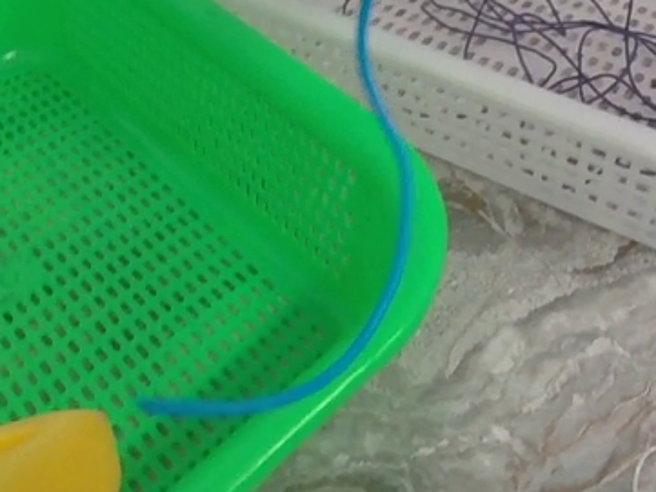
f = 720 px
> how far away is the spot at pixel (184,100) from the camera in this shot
about 13.9 in
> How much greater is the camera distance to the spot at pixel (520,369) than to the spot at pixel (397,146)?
about 2.1 in
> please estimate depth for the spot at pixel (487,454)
about 11.3 in
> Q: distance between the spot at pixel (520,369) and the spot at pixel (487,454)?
about 1.6 in
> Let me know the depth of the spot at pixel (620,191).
about 11.4 in
